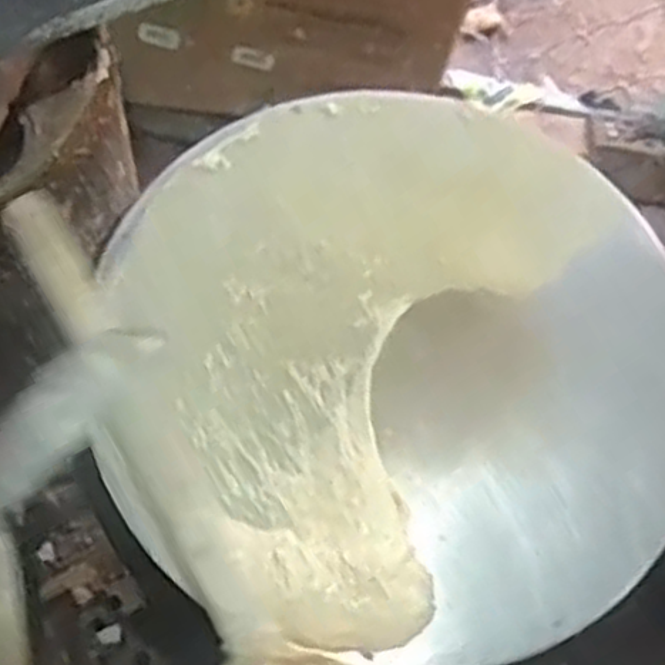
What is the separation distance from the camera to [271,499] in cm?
59.9

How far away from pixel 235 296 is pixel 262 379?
0.191 ft

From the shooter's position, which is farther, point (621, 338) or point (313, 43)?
point (313, 43)

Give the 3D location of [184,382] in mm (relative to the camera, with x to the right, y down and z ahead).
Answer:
(-92, 31, 622)

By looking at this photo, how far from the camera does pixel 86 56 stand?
856 mm

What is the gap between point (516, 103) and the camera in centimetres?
165.7

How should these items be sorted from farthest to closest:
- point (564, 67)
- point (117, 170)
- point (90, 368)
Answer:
point (564, 67)
point (117, 170)
point (90, 368)

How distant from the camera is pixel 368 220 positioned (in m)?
0.68

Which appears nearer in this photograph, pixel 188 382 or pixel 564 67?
pixel 188 382

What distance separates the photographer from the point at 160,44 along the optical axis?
1667 millimetres

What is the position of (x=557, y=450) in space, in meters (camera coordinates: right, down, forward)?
(0.138, 0.074, 0.636)

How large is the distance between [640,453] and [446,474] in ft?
0.40

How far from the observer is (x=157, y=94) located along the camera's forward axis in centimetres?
170.3

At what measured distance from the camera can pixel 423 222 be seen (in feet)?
2.23

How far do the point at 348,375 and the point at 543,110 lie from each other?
3.806ft

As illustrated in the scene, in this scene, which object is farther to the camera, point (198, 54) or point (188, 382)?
point (198, 54)

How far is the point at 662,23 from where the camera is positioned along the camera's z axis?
6.236ft

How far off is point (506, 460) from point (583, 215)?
0.584ft

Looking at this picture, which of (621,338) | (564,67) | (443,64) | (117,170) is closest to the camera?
(621,338)

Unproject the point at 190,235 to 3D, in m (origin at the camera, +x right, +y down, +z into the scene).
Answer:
(-0.093, -0.062, 0.660)

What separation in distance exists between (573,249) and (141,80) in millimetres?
1166

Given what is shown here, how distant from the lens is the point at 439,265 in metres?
0.67

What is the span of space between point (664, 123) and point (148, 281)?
47.99 inches
